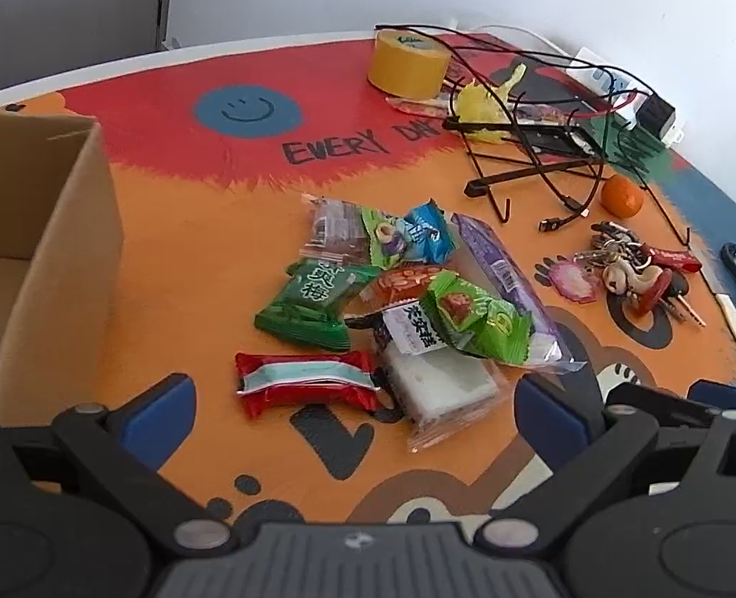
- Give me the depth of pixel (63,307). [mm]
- 172 mm.
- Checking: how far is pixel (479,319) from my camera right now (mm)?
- 257 mm.
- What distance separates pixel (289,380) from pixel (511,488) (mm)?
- 128 mm.
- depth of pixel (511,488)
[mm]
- 257 mm.
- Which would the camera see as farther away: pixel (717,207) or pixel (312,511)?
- Pixel (717,207).
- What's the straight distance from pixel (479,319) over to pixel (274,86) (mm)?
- 334 mm.
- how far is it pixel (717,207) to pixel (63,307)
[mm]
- 707 mm.
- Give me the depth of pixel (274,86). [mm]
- 470 mm.
